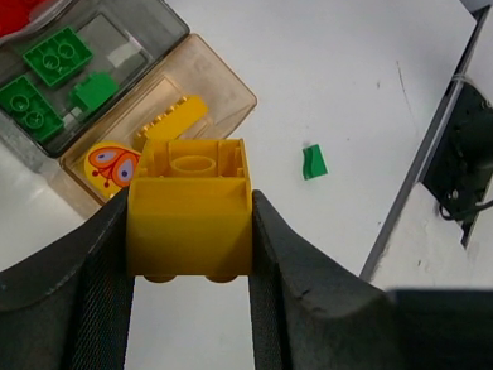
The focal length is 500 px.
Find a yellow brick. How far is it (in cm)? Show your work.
Position in the image: (189, 208)
Endpoints: (129, 209), (250, 209)
Span in pixels = 250 − 129 = 121 px
Physical span ≈ 3.0 cm
Distance = focal length × physical span ÷ span in pixels = 500 × 3.0 ÷ 121 = 12.4 cm
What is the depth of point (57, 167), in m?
0.33
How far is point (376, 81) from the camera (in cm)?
60.3
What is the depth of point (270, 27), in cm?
54.1
